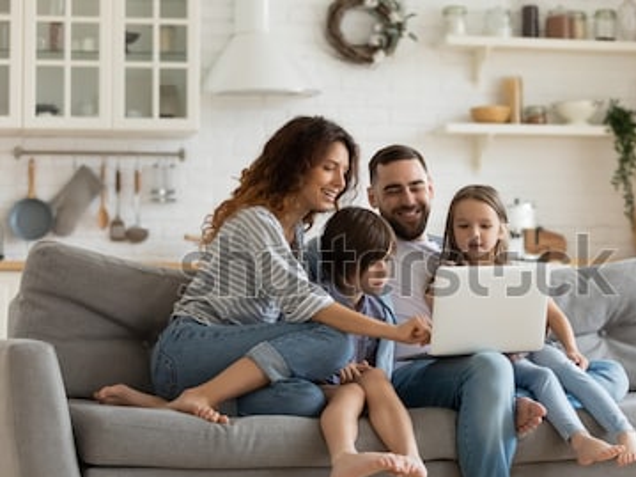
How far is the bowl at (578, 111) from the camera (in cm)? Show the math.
Endpoints: (555, 111), (598, 107)
Real size ≈ 20.8 cm
Apparent size = √((598 - 555)² + (111 - 107)²) = 43 px
Focal length ≈ 1280 px
Depth = focal length × real size / apparent size = 1280 × 20.8 / 43 = 619.2 cm
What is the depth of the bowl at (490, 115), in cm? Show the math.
Endpoints: (470, 113), (511, 113)
Real size ≈ 19.1 cm
Apparent size = 511 - 470 = 41 px
Depth = focal length × real size / apparent size = 1280 × 19.1 / 41 = 596.3 cm
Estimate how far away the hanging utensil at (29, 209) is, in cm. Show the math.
Endpoints: (28, 161), (52, 229)
Real size ≈ 31.8 cm
Apparent size = √((52 - 28)² + (229 - 161)²) = 72 px
Depth = focal length × real size / apparent size = 1280 × 31.8 / 72 = 565.3 cm
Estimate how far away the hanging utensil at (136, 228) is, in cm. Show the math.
Endpoints: (137, 168), (137, 243)
Real size ≈ 34.1 cm
Apparent size = 243 - 168 = 75 px
Depth = focal length × real size / apparent size = 1280 × 34.1 / 75 = 582.0 cm
